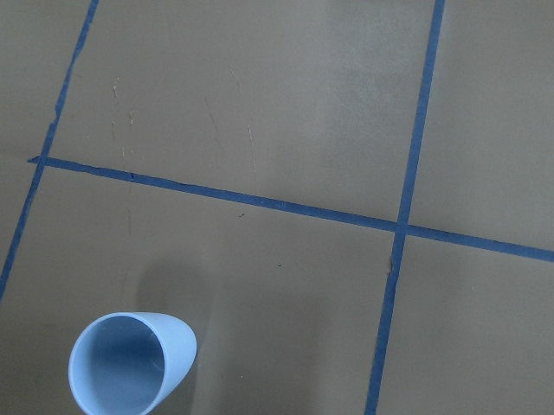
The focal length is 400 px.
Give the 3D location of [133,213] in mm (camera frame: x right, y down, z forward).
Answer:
(-153, 7, 425)

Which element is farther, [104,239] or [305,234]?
[104,239]

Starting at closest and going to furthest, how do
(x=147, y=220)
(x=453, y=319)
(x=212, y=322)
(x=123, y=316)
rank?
(x=123, y=316) < (x=453, y=319) < (x=212, y=322) < (x=147, y=220)

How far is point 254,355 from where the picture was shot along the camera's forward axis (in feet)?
1.254

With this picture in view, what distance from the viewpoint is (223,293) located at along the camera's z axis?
0.397 metres

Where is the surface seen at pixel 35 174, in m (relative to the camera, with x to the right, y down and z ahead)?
(-0.272, -0.036, 0.448)

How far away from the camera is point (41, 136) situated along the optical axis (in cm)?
45.6

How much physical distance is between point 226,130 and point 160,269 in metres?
0.160

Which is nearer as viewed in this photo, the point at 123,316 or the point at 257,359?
the point at 123,316

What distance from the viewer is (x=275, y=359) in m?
0.379

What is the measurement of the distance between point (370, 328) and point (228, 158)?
0.221 m

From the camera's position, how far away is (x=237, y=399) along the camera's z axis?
0.377 metres

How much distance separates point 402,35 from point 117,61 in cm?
32.0

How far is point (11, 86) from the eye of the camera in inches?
18.66

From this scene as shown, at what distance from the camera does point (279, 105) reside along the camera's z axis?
427mm

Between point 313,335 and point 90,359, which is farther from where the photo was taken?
point 313,335

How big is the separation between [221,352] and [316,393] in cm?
9.7

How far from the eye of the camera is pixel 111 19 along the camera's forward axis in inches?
18.67

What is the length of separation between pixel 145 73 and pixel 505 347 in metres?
0.459

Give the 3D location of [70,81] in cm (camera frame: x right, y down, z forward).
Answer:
(-24.2, -14.5, 46.5)

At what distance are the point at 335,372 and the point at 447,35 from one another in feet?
1.177

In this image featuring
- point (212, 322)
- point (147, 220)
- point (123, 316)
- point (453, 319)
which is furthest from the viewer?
point (147, 220)

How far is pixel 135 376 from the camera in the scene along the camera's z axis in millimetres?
362
